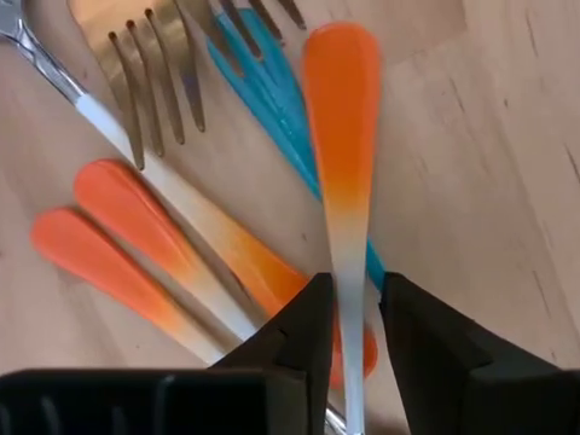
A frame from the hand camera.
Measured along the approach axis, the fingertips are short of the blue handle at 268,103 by 0.8 cm.
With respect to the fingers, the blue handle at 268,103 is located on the left.
